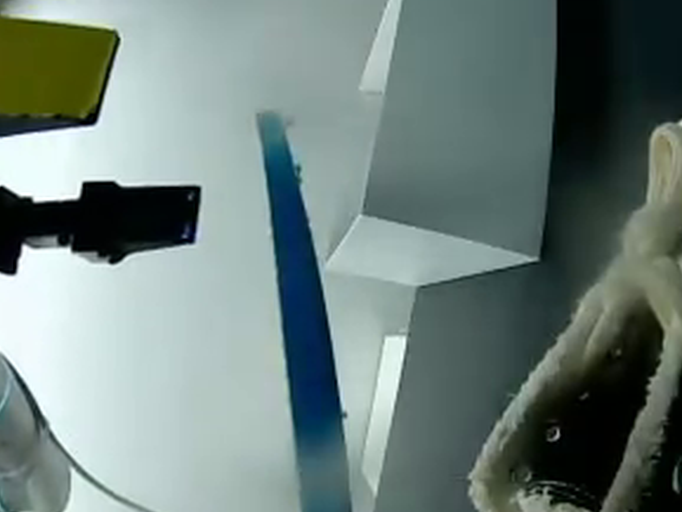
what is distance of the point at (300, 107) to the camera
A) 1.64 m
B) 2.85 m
A)
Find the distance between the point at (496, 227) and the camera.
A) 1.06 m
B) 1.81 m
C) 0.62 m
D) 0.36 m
D)
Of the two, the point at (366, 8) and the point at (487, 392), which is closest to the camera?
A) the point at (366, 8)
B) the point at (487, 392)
B)
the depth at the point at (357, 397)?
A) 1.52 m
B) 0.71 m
A)
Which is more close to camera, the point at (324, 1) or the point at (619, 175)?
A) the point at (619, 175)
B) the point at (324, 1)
A)
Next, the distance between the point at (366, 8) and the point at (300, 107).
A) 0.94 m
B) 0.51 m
B)
